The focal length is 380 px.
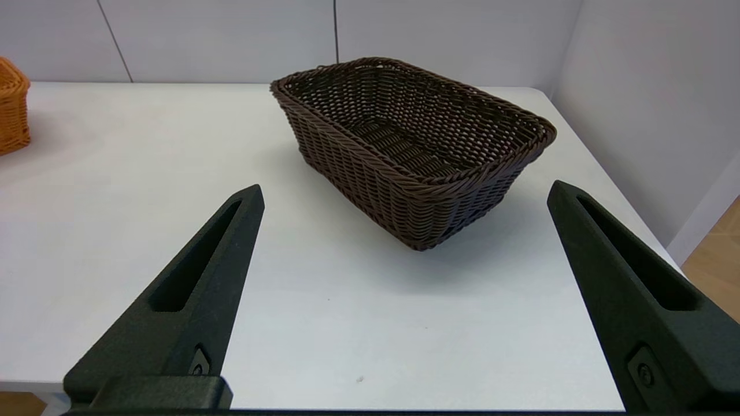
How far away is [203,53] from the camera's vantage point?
2.494ft

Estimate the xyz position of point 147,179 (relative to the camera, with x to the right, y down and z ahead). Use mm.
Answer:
(-267, -58, 516)

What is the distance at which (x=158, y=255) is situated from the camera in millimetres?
406

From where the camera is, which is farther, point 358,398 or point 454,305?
point 454,305

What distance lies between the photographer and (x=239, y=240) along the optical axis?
10.8cm

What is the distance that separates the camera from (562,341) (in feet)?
1.110

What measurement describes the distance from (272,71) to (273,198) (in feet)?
1.355

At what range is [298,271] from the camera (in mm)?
398

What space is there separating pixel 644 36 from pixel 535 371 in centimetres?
53.8

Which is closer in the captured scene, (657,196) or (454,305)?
(454,305)

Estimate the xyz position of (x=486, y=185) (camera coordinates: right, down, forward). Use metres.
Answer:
(0.145, -0.034, 0.358)

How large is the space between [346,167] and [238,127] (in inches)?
11.35

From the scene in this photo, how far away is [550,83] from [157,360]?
0.912 meters

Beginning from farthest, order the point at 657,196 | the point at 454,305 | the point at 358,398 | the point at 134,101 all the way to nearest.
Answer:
the point at 134,101 → the point at 657,196 → the point at 454,305 → the point at 358,398

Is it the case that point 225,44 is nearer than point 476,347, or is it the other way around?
point 476,347

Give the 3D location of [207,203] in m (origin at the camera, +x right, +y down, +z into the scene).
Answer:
(-0.166, -0.023, 0.480)

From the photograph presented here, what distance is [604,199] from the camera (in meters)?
0.511

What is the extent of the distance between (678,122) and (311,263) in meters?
0.522

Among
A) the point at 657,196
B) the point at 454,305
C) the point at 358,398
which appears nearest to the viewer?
the point at 358,398

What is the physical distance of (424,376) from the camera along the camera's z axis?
12.24 inches

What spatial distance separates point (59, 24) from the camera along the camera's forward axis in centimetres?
72.5

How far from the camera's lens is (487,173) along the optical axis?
347mm

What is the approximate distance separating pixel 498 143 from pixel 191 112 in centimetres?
53.1
